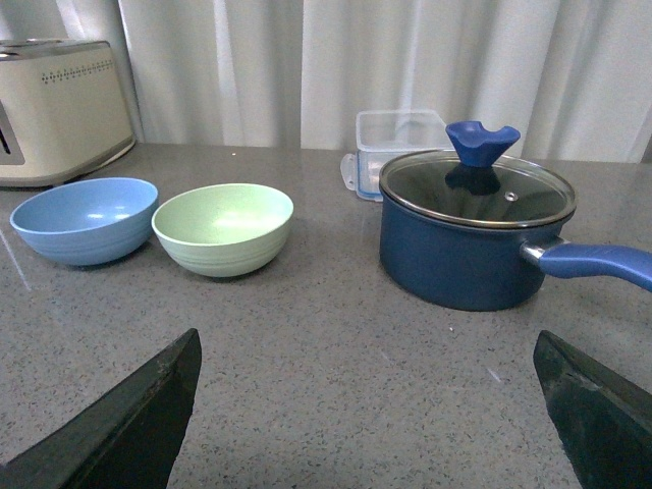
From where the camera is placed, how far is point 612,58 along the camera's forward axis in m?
0.609

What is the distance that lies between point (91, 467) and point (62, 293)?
0.373 m

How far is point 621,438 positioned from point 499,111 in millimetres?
688

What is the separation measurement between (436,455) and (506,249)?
0.157m

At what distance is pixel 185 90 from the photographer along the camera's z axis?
2.377 ft

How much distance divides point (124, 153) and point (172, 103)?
12.3 cm

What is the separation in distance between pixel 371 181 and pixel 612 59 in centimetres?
43.5

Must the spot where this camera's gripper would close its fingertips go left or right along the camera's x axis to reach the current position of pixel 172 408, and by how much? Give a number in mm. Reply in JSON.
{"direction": "left", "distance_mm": 40}

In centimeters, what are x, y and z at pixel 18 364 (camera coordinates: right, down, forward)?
(-22.8, 8.5, 29.8)

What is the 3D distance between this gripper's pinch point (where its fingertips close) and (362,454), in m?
0.168

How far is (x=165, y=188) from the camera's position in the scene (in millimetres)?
584

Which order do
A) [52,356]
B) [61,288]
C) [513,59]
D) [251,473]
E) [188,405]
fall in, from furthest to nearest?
[513,59]
[61,288]
[52,356]
[251,473]
[188,405]

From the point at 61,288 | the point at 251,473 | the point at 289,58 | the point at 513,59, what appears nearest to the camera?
the point at 251,473

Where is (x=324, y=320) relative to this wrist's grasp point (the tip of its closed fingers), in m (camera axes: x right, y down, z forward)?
(-0.009, 0.036, 0.237)

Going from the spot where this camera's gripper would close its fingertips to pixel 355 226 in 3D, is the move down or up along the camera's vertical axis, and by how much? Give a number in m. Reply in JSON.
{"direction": "up", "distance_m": 0.049}

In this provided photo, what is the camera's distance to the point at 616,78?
623 mm

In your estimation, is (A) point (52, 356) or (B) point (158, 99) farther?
(B) point (158, 99)

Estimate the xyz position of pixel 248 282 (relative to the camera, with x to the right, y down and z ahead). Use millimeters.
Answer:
(-74, 31, 383)

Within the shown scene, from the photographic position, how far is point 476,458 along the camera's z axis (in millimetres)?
234

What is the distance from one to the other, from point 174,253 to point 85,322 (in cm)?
9.2

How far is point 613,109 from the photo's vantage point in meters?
0.646

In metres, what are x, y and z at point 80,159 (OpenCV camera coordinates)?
(-0.366, -0.134, 0.600)

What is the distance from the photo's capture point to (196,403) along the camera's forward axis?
267mm

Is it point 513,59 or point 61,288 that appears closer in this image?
point 61,288

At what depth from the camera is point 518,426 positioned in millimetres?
252

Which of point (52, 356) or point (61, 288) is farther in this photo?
point (61, 288)

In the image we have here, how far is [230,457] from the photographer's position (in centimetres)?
23.5
